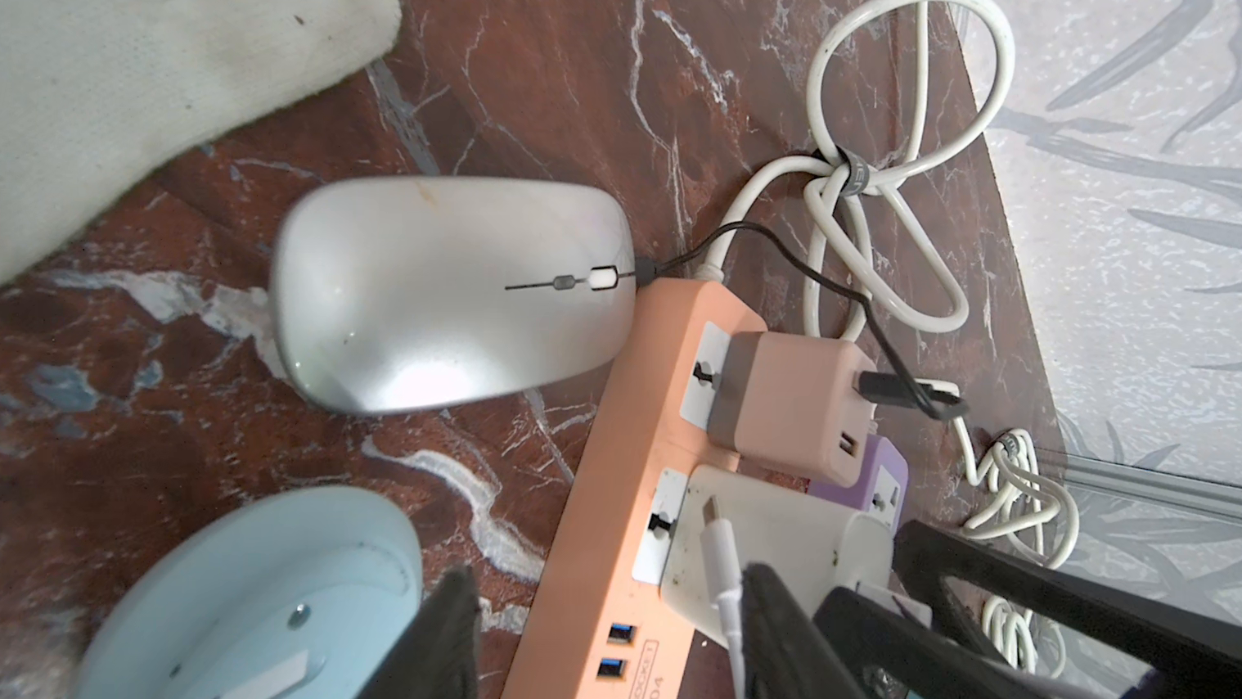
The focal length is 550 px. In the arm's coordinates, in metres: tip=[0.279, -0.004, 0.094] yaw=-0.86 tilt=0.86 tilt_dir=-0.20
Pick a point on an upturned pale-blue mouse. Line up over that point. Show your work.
Upturned pale-blue mouse: at (236, 601)
Going straight down, the gripper lands at: (410, 475)
Offset right in the image: about -0.049 m
Offset up in the image: about 0.003 m
Image right, in the arm's axes = (cos(yaw), sin(yaw)) = (cos(-0.86), sin(-0.86)) = (0.652, -0.758)
Image up, in the arm's axes = (-sin(yaw), cos(yaw)) = (0.758, 0.652)
Move = offset right * image right + offset up * image up = -0.049 * (0.652, -0.758) + 0.003 * (0.758, 0.652) = (-0.030, 0.039) m
Goal = tip + move = (0.279, -0.004) + (-0.030, 0.039) = (0.249, 0.035) m
Length of the move = sqrt((-0.030)^2 + 0.039^2) = 0.049 m
Lined up already (within 0.02 m)? 0.049 >= 0.02, so no
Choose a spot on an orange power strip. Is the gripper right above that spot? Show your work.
Orange power strip: at (668, 346)
Going straight down, the gripper lands at: (410, 475)
Offset right in the image: about 0.079 m
Offset up in the image: about 0.031 m
Image right, in the arm's axes = (cos(yaw), sin(yaw)) = (cos(-0.86), sin(-0.86)) = (0.652, -0.758)
Image up, in the arm's axes = (-sin(yaw), cos(yaw)) = (0.758, 0.652)
Move = offset right * image right + offset up * image up = 0.079 * (0.652, -0.758) + 0.031 * (0.758, 0.652) = (0.075, -0.040) m
Goal = tip + move = (0.279, -0.004) + (0.075, -0.040) = (0.354, -0.044) m
Length of the move = sqrt(0.075^2 + (-0.040)^2) = 0.085 m
Lined up (within 0.02 m)? 0.085 >= 0.02, so no
